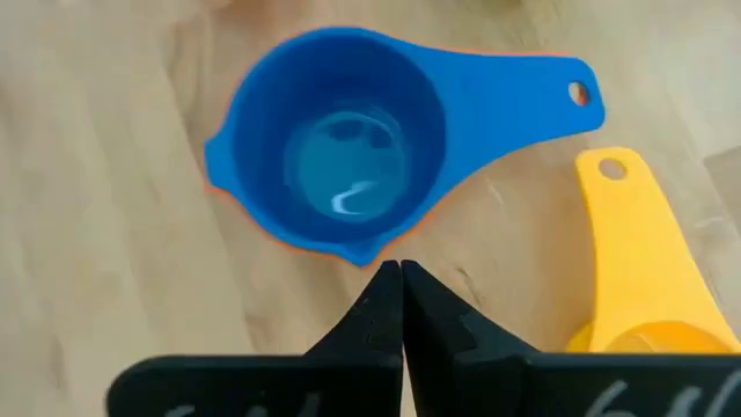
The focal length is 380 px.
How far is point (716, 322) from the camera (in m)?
0.140
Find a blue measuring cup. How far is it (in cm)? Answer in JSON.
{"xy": [372, 116], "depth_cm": 17.1}
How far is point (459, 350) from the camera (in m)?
0.059
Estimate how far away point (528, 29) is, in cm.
19.2
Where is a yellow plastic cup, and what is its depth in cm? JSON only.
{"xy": [657, 313], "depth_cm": 14.0}
